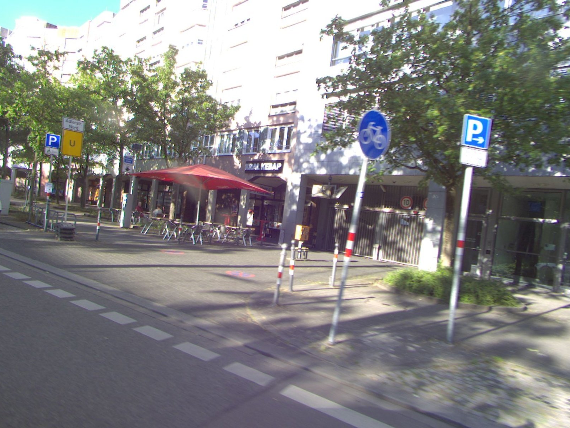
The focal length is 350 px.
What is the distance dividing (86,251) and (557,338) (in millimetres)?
10445

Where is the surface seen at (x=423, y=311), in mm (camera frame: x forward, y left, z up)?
(7184, -2768, -1878)

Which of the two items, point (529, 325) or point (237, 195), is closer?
point (529, 325)

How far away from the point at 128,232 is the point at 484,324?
13.4 metres

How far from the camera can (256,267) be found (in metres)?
10.2

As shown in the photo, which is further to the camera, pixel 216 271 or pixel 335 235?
pixel 335 235

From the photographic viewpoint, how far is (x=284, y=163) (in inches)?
751

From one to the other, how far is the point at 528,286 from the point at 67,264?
15.3 m

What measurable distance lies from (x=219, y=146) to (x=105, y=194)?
2355cm

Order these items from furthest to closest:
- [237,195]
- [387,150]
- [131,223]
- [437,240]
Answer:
[237,195] > [131,223] > [437,240] > [387,150]

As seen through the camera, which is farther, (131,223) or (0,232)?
(131,223)

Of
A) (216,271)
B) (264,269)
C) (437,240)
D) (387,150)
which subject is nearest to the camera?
(387,150)

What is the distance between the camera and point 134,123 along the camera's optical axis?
1967 cm

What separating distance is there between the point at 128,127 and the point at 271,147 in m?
8.83

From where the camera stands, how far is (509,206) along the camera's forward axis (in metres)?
16.2

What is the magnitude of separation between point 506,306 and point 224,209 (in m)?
20.1

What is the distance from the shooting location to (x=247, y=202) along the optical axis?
20941 millimetres

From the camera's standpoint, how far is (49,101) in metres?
12.5

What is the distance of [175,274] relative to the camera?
7702 millimetres

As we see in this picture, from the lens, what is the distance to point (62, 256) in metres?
7.93

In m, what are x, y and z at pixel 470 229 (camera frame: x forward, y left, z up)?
(17.08, -8.70, -0.72)

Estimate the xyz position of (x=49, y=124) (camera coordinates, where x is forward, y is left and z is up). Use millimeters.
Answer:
(13118, 9040, 3313)

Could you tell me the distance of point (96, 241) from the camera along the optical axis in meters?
10.9
